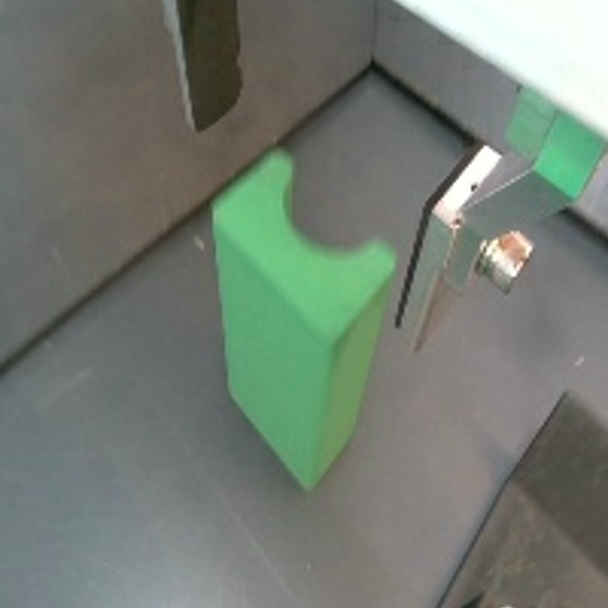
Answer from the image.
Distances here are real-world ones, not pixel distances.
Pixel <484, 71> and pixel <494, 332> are 14.7 cm apart.
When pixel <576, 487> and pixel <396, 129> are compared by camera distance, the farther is pixel <396, 129>.
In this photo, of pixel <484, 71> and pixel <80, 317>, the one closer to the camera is pixel <80, 317>.
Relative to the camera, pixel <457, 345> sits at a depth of 27.0 cm.
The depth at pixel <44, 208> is 24.3 cm.
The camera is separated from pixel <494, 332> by 27.5 cm.
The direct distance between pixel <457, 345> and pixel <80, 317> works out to 21.3 cm.
